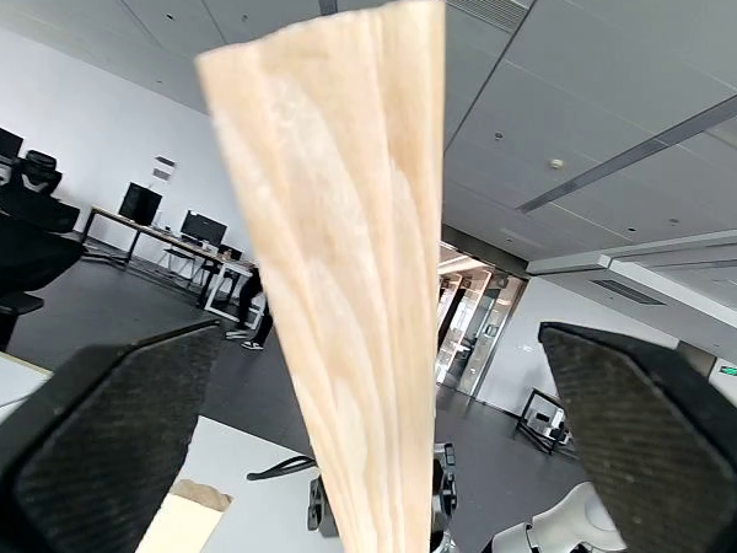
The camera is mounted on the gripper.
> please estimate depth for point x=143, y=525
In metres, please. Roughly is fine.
0.06 m.
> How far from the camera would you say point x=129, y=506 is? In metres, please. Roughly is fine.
0.06 m.
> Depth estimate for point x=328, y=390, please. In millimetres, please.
100 mm.
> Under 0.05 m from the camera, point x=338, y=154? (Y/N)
N.
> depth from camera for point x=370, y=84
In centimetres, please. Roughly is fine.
7 cm.
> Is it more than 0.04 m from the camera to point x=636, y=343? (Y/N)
Y.
